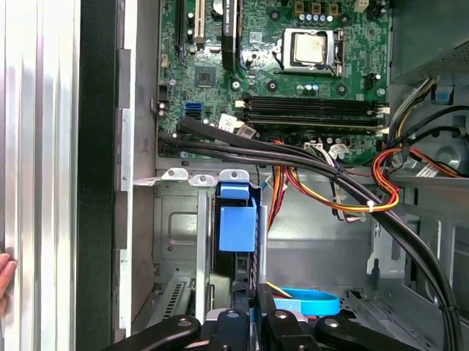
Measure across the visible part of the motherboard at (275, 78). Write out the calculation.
Physical size ≈ 24.5 cm
Edge pixels: (158, 75), (386, 81)
Size in the image = sqrt((386 - 158)^2 + (81 - 75)^2) = 228 px
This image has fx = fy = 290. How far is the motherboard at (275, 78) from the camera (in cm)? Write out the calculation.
Depth = focal length * physical size / size in the image = 290 * 24.5 / 228 = 31.2 cm
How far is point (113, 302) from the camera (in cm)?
15.3
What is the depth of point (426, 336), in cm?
24.3
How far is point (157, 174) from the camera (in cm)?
31.0
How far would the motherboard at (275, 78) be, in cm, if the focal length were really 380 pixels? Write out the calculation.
Depth = focal length * physical size / size in the image = 380 * 24.5 / 228 = 40.8 cm
